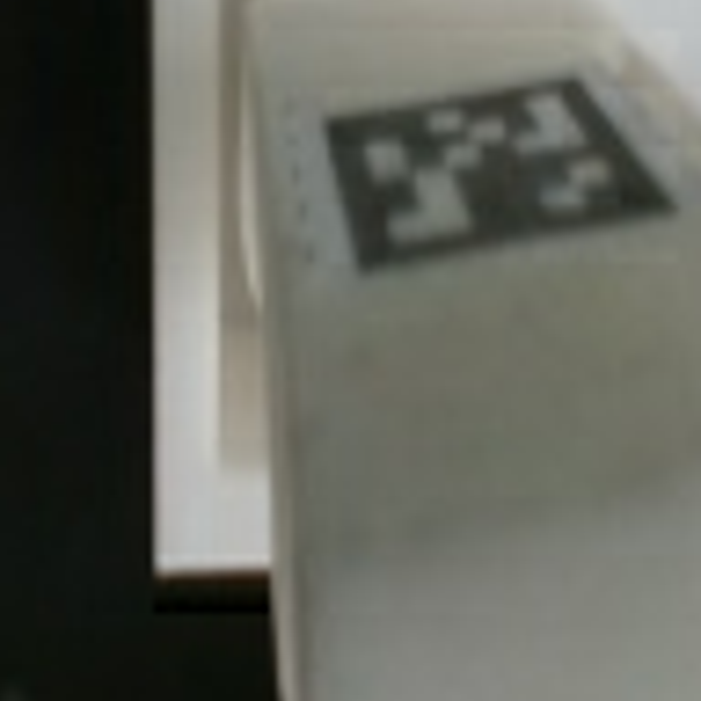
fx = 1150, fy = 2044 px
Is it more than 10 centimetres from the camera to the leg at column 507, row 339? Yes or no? no
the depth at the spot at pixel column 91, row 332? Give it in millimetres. about 153 millimetres
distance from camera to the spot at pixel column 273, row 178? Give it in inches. about 3.3 inches
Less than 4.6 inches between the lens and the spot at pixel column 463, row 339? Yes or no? yes
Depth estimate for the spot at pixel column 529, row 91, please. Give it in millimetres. about 90 millimetres
